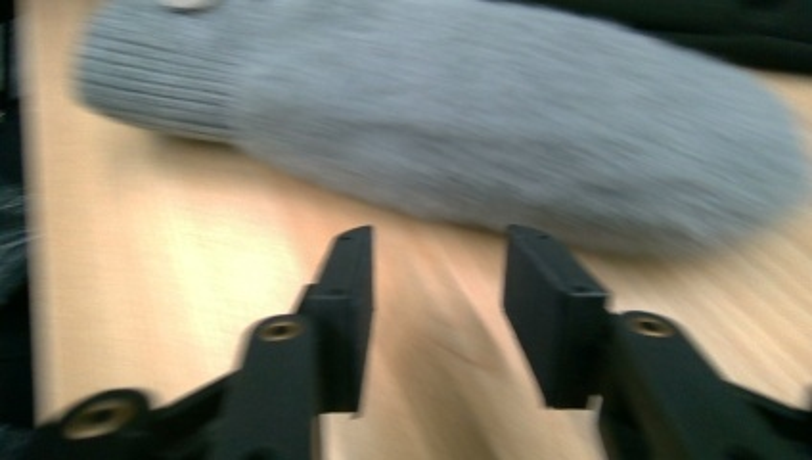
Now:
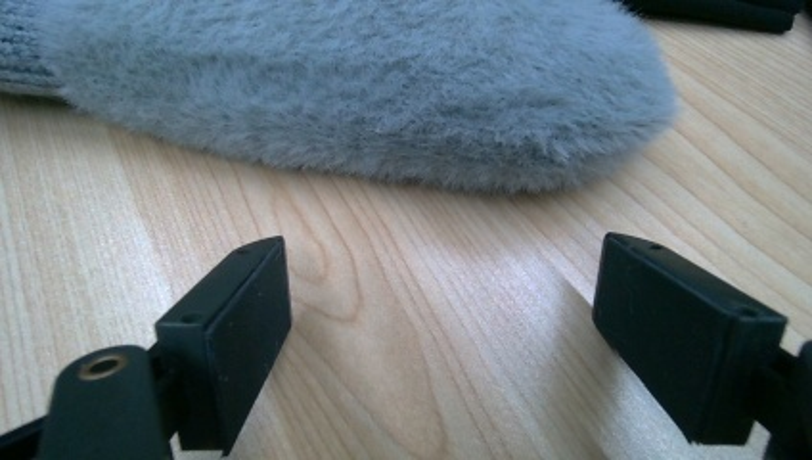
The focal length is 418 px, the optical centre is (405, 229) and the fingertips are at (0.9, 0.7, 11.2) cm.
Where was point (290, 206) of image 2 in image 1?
[423, 251]
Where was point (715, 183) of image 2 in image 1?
out of view
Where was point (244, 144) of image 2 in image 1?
[390, 197]
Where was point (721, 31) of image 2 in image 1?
out of view
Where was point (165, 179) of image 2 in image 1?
[312, 218]
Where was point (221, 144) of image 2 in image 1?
[369, 195]
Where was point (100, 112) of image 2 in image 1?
[269, 161]
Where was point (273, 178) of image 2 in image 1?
[411, 226]
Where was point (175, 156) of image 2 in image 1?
[323, 199]
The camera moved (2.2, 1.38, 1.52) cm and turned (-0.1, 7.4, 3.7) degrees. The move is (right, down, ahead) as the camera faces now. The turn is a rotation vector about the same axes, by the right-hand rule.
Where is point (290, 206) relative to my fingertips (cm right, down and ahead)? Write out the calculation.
In image 1: (423, 251)
Lens distortion: small
Without the rotation = (423, 251) rotated by (0.1, -7.4, -3.7) degrees = (370, 251)
Disparity in x = 370 - 290 = 80 px
Pixels from centre = 370 - 405 = -35 px
Depth = (focal length × move right - pixels from centre × move ahead) / disparity = (418 × 2.2 - (-35) × 1.52) / 80 = (919.6 - (-53.2)) / 80 = 972.8 / 80 = 12.2 cm
Right of the camera = (x - centre x) × depth / focal length = (290 - 405) × 12.2 / 418 = -3.4 cm
Down from the camera = (y - centre y) × depth / focal length = (206 - 229) × 12.2 / 418 = -0.7 cm
Offset = (right, down, depth) - fingertips = (-3.4, -0.7, 12.2) - (0.9, 0.7, 11.2) = (-4.3, -1.4, 1.0) cm
Would closing now pinch that exact spot? maybe
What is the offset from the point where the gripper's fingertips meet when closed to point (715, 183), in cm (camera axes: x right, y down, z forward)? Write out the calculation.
In image 1: out of view, so can't triangulate
Depth ≈ 12.2 cm
Right of the camera ≈ 9.2 cm
Down from the camera ≈ -1.4 cm
Offset = (right, down, depth) - fingertips = (9.2, -1.4, 12.2) - (0.9, 0.7, 11.2) = (8.3, -2.1, 1.0) cm
Would closing now pinch that exact spot? no
